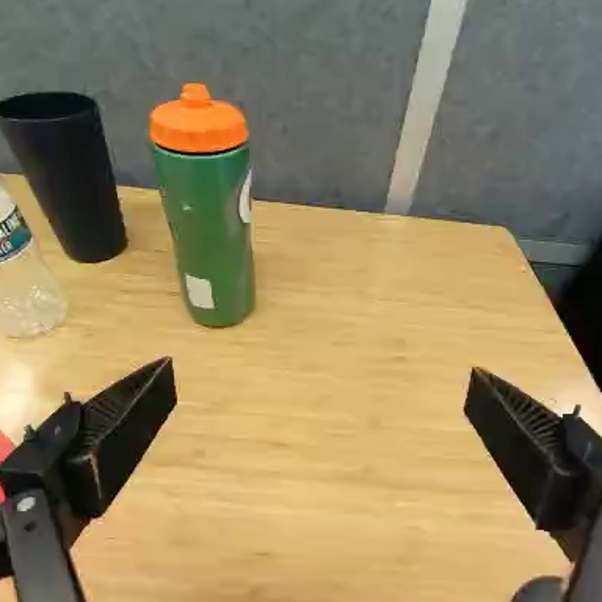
Sanity check: how long is the green bottle located at (206, 234) really, in centimeters?
21.5
The green bottle located at (206, 234): how wide, in centimeters?
6.9
Quick one: depth of the green bottle located at (206, 234), in centimeters?
30.7
For this image, determine the depth of the black cup located at (68, 181). Use centimeters.
36.9
